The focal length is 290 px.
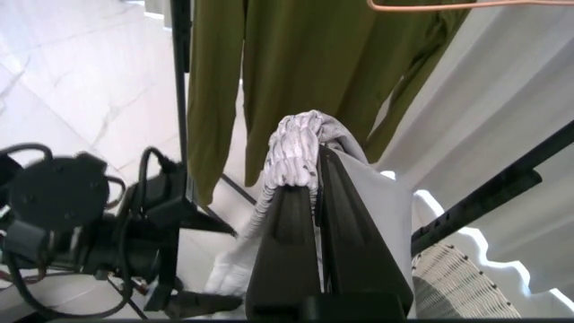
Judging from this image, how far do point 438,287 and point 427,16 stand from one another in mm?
649

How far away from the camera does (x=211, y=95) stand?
47.2 centimetres

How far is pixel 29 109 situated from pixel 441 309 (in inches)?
62.24

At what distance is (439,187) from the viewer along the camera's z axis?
4.083ft

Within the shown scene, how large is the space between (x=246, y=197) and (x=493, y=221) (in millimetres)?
1016

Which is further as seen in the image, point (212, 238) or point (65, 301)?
point (212, 238)

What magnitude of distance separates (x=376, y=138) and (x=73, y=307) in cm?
74.7

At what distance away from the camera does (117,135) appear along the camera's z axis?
45.14 inches

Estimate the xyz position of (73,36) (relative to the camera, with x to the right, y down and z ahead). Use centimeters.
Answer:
(-105.8, -62.3, 143.6)

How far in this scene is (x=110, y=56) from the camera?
141.2cm

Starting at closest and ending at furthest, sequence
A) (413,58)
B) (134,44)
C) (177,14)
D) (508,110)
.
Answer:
(413,58) < (177,14) < (508,110) < (134,44)

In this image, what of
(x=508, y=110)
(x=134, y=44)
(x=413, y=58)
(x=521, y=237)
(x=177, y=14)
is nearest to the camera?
(x=413, y=58)

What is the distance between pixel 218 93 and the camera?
0.48 metres

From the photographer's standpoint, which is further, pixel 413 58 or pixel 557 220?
pixel 557 220

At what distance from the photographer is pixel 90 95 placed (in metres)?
1.24

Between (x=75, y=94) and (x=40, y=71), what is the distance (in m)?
0.21

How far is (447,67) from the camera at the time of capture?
964 mm

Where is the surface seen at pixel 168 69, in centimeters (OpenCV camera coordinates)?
(-58.8, -45.9, 145.6)

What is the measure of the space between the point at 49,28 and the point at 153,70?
56.9 centimetres

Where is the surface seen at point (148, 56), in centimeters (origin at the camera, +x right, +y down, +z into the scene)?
(-70.0, -53.6, 148.0)

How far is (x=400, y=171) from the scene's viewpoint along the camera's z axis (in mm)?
1283

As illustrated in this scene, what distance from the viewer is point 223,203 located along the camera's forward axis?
1074mm

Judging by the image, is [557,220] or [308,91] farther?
[557,220]
